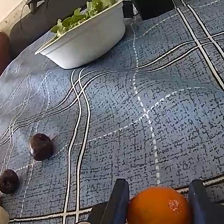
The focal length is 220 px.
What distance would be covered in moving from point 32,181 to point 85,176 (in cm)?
8.6

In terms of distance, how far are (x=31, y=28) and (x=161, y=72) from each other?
1.604m

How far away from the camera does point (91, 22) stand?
0.250 metres

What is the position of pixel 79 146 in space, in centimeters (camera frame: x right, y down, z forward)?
(-3.2, 3.2, 21.0)

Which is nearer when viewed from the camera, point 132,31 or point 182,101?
point 182,101

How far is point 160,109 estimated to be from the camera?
0.533 ft

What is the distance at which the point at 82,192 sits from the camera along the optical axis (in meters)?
0.171

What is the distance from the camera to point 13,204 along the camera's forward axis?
0.222 meters

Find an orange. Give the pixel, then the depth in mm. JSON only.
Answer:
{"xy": [159, 219], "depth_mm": 92}

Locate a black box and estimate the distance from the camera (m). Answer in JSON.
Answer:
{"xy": [152, 0], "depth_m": 0.294}

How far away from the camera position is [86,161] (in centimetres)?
19.1

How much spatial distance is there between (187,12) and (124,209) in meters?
0.251

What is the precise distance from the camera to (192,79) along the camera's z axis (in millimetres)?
178

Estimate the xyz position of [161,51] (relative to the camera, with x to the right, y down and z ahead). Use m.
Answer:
(0.052, -0.066, 0.230)

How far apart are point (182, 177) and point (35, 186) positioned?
0.524 feet

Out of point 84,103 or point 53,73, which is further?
point 53,73

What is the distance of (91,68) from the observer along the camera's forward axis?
272 millimetres

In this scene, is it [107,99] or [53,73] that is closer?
[107,99]

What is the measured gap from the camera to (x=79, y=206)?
0.538 ft
